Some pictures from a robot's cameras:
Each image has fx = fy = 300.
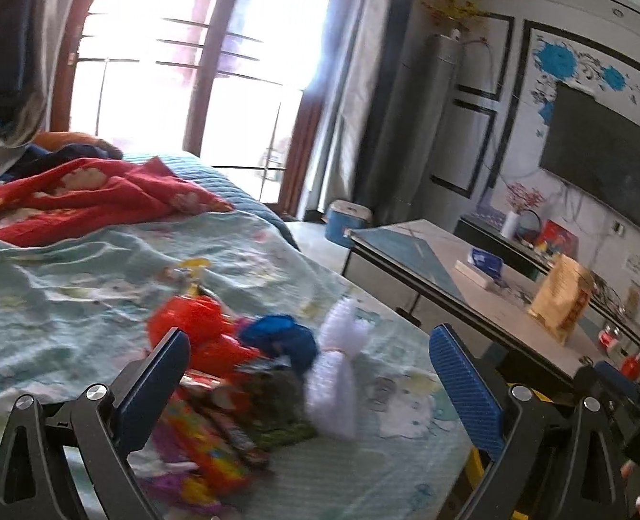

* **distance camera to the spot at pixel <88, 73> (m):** 0.89
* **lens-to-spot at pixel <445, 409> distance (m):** 0.27
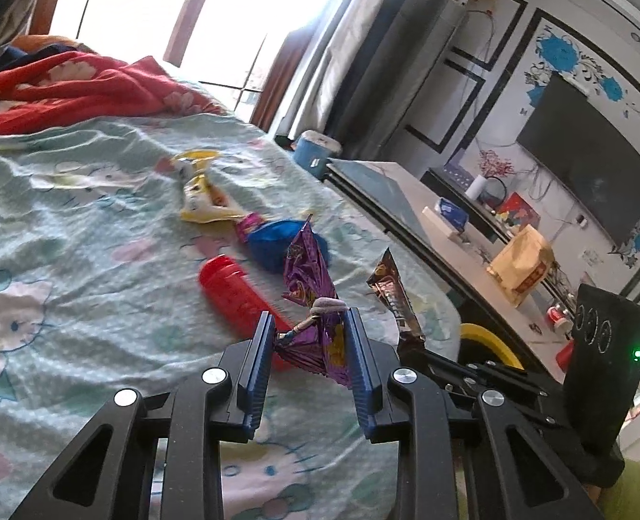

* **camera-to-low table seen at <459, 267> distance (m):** 0.89
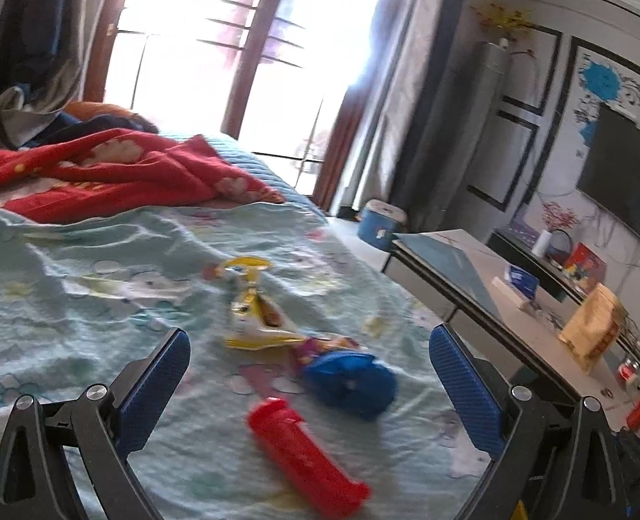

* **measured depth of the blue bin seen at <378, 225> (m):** 1.86
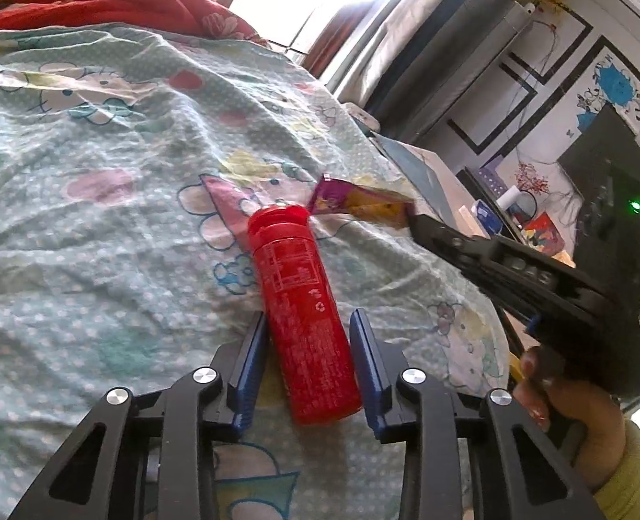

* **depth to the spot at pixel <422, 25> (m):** 1.35
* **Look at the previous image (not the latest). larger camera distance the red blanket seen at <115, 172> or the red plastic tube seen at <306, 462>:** red blanket
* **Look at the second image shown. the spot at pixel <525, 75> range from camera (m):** 1.61
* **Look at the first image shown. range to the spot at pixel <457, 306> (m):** 0.82
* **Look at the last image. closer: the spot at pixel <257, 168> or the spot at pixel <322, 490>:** spot at pixel <322, 490>
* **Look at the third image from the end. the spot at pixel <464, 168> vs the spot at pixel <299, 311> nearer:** spot at pixel <299, 311>
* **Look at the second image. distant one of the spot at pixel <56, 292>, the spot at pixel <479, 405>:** spot at pixel <56, 292>
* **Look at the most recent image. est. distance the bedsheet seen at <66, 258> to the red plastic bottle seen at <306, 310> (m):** 0.10
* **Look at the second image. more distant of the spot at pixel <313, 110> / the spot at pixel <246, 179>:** spot at pixel <313, 110>
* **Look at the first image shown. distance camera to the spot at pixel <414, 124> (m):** 2.11
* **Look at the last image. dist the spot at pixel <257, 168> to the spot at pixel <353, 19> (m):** 1.97
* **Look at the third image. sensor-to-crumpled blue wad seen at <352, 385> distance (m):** 0.21
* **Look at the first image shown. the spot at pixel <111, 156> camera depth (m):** 0.96
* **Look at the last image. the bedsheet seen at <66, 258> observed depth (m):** 0.09
